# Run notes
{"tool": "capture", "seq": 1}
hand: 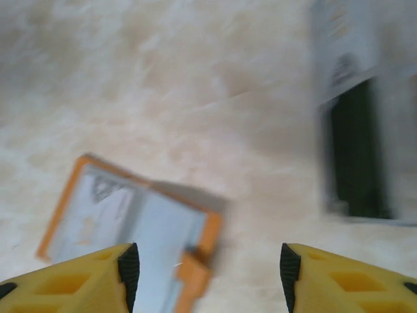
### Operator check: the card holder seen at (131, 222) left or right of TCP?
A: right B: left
B: left

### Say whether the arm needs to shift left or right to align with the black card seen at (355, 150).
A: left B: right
B: right

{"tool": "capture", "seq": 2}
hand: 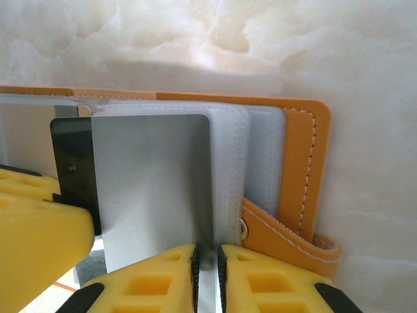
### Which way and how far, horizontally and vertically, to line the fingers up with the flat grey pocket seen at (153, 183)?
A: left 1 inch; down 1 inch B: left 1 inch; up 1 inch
B: left 1 inch; up 1 inch

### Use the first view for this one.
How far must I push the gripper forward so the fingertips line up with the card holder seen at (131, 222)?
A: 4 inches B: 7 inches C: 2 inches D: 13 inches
A: 4 inches

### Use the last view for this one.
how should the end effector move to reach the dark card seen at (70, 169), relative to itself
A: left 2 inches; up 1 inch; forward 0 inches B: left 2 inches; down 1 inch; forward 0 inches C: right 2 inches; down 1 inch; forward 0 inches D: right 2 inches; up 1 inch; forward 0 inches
A: left 2 inches; up 1 inch; forward 0 inches

